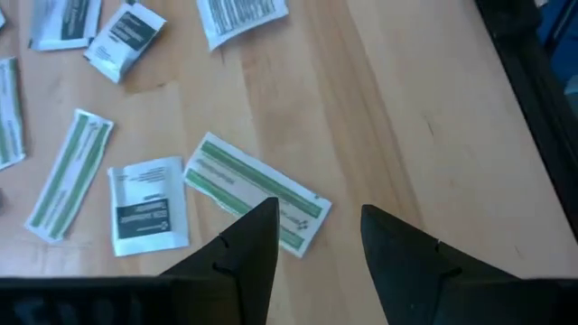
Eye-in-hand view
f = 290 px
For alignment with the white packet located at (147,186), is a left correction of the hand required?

Yes.

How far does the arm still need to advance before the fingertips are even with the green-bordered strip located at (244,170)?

I'd say 6.6 cm.

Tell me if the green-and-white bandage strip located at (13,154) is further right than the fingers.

No.

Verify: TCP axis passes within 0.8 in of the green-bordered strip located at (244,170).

No.

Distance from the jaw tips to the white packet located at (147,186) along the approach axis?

Around 7.3 cm to go.

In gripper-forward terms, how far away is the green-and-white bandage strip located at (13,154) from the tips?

10.5 cm ahead.

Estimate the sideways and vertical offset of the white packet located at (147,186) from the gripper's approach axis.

It's 10.2 cm left and 2.1 cm down.

